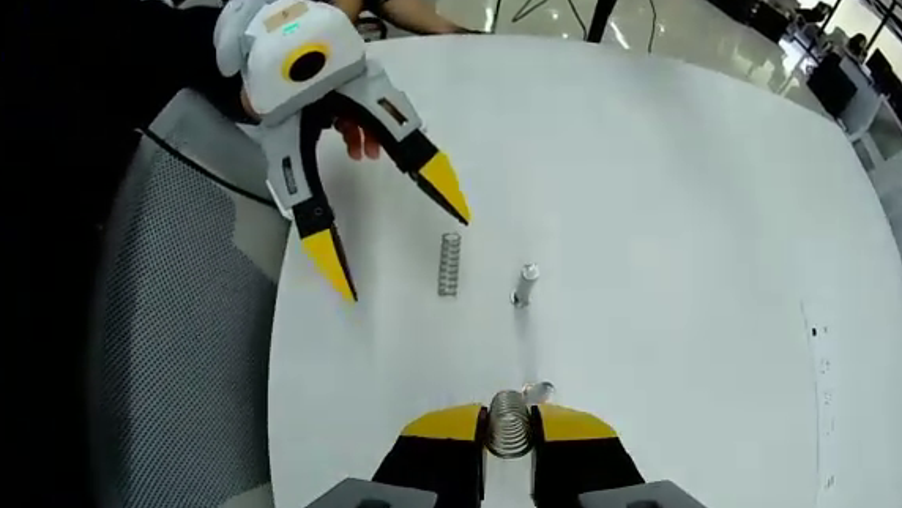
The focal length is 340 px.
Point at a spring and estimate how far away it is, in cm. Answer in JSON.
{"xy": [450, 242], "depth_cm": 27.7}
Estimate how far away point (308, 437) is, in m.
0.207
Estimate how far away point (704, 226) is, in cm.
30.7
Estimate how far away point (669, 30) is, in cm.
190.5
